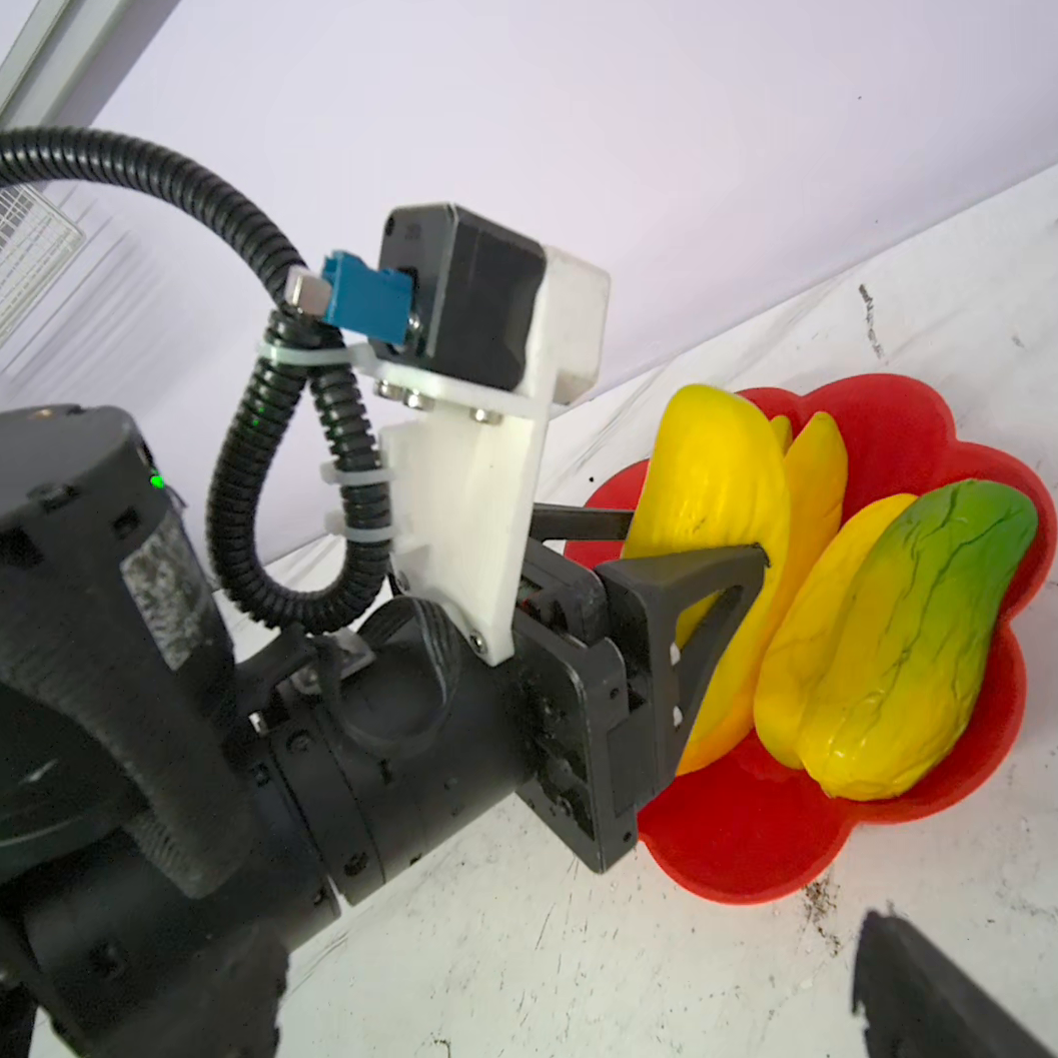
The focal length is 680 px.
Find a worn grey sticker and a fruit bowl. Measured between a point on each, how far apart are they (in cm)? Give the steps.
Worn grey sticker: at (162, 567), depth ≈ 11.0 cm
Fruit bowl: at (743, 829), depth ≈ 28.5 cm
Offset across the image ≈ 17.6 cm
Depth offset = 28.5 - 11.0 = 17.5 cm
Distance = √(offset across the image² + depth offset²) = √(17.6² + 17.5²) = 24.8 cm
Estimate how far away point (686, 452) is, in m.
0.223
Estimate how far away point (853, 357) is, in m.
0.422
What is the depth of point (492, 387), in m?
0.148
